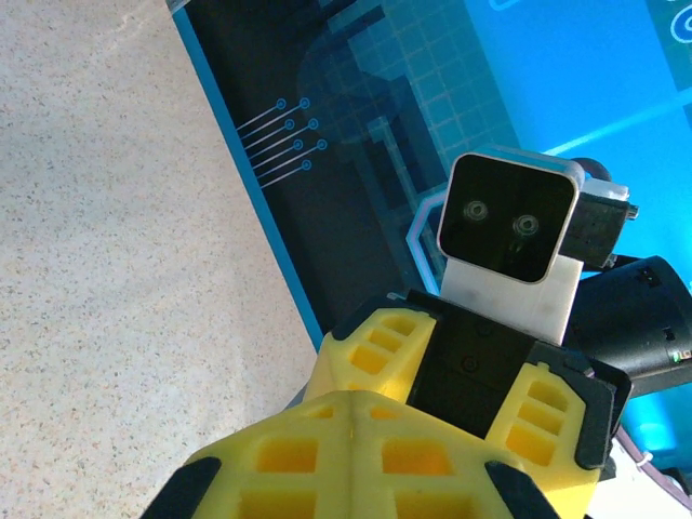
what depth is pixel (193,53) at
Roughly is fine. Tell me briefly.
Measured from the camera, pixel (193,53) is 28 inches away.
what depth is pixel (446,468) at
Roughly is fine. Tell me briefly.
Measured from the camera, pixel (446,468) is 3 inches away.
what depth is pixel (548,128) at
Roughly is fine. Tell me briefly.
Measured from the camera, pixel (548,128) is 23 inches away.
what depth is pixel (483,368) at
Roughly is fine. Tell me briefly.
Measured from the camera, pixel (483,368) is 6 inches away.
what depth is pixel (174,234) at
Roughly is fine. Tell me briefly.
Measured from the camera, pixel (174,234) is 20 inches away.
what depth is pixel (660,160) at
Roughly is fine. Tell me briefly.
Measured from the camera, pixel (660,160) is 22 inches away.
